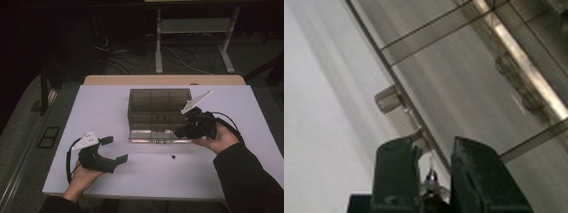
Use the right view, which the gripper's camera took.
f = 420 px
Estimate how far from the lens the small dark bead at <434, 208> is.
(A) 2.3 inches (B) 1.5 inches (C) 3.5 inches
C
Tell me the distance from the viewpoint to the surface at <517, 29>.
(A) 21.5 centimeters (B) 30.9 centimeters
A
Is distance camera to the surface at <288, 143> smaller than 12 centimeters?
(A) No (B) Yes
A
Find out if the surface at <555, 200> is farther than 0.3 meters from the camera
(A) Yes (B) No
B
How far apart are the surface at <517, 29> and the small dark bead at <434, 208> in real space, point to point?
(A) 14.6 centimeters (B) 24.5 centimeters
A
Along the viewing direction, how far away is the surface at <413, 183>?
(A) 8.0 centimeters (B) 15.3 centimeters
A
